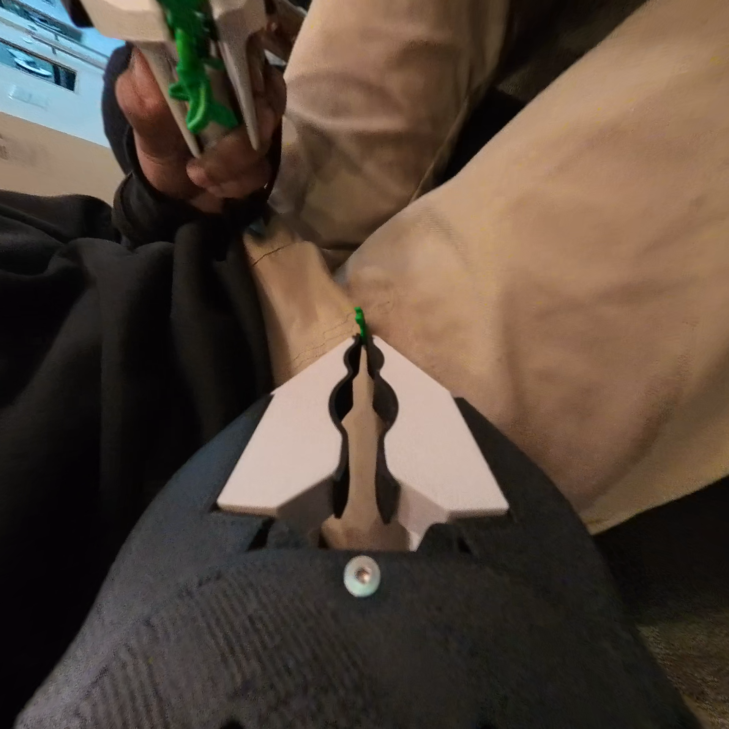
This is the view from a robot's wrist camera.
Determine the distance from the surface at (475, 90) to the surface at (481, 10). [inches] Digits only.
1.6

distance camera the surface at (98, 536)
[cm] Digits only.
15.6

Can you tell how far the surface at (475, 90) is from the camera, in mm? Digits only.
236

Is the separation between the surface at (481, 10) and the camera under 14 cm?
No

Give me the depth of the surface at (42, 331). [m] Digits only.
0.203

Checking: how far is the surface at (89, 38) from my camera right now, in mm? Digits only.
3589

